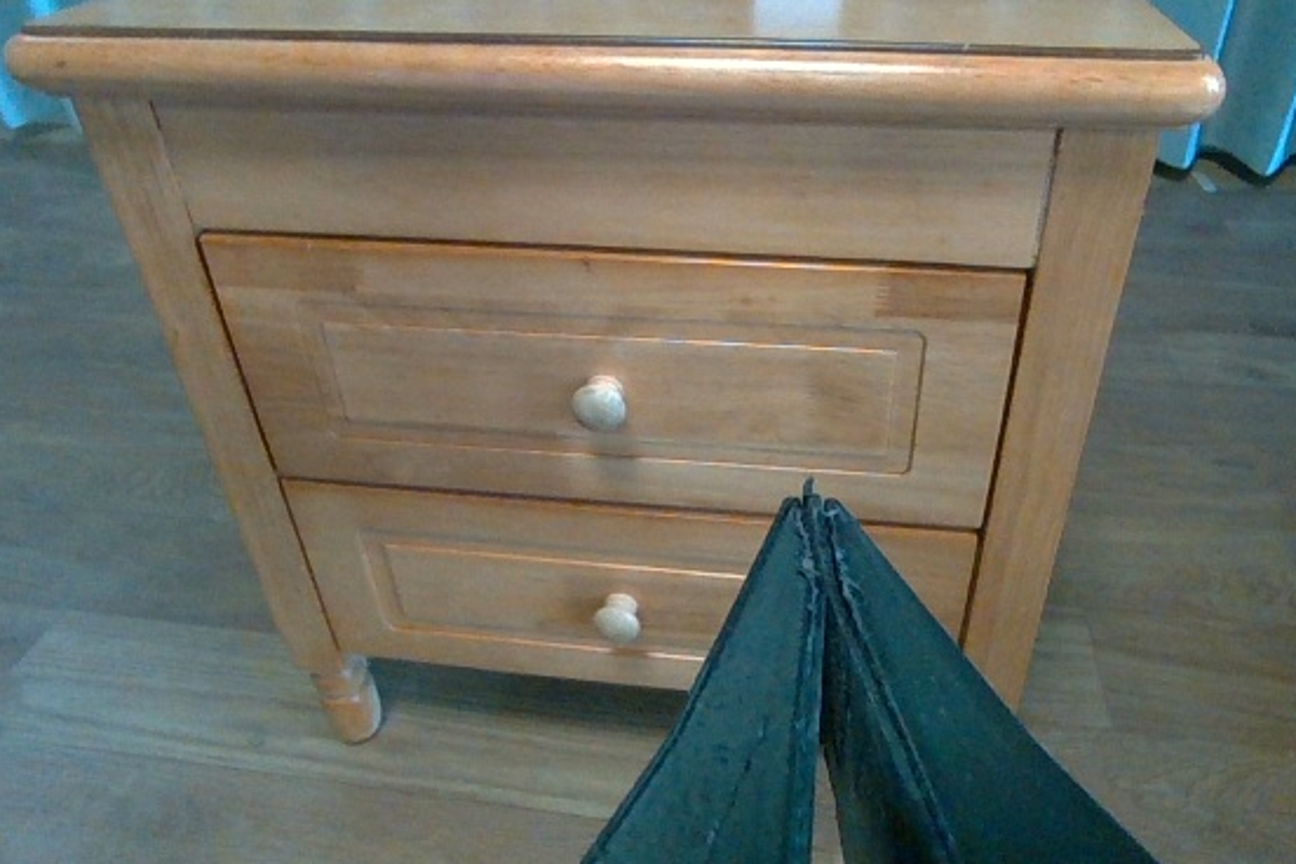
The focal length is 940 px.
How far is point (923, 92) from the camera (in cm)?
34.0
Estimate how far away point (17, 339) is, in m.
1.091
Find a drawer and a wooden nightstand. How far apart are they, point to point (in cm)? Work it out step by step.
Drawer: pixel (416, 365), depth: about 45.3 cm
Wooden nightstand: pixel (557, 231), depth: about 40.6 cm
Difference in the image plane: about 9.8 cm
Depth difference = 45.3 - 40.6 = 4.7 cm
Distance = sqrt(difference in the image plane^2 + depth difference^2) = sqrt(9.8^2 + 4.7^2) = 10.9 cm
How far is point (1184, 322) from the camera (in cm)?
109.6
